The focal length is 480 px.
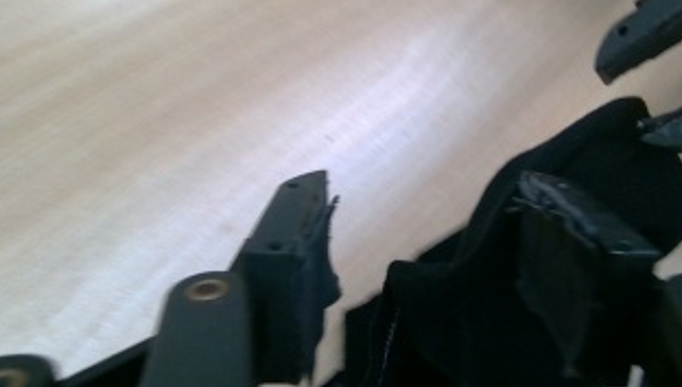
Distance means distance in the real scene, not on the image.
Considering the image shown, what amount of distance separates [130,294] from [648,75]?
251 mm

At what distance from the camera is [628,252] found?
0.069 meters

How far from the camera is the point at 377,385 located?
16.0 centimetres

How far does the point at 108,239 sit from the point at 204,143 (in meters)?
0.048

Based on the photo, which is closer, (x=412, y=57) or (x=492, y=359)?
(x=492, y=359)

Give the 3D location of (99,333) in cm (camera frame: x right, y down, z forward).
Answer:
(-7.9, 4.6, 16.2)

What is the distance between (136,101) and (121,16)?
40 millimetres

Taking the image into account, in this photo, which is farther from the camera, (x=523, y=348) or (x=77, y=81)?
(x=77, y=81)

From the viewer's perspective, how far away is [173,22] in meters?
0.203

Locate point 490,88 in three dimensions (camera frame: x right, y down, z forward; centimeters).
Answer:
(6.8, -4.7, 21.1)

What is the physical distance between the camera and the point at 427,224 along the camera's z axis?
18.7 cm

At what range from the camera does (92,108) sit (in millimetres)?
187

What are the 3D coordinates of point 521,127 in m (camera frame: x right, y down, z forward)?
(0.081, -0.029, 0.206)

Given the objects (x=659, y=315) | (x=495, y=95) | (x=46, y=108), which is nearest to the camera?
(x=659, y=315)

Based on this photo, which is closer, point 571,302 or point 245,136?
point 571,302

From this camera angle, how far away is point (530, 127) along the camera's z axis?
0.207 metres

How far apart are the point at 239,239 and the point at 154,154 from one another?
4.6 cm

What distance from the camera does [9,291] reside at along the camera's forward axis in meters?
0.163

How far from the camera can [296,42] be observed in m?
0.206

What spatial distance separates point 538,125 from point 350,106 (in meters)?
0.085

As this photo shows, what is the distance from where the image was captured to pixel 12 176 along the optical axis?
17.5cm

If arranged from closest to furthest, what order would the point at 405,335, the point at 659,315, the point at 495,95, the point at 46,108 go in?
the point at 659,315 < the point at 405,335 < the point at 46,108 < the point at 495,95

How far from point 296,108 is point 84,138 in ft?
0.259
